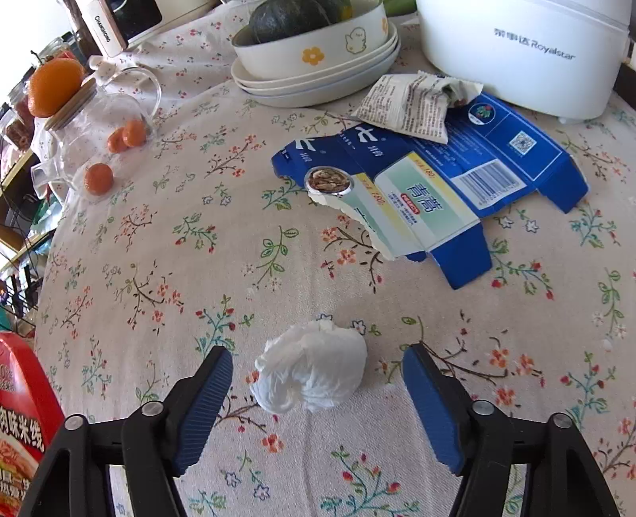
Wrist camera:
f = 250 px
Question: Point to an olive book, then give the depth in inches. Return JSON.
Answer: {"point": null, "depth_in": null}

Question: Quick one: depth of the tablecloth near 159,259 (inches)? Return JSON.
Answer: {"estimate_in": 8.0}

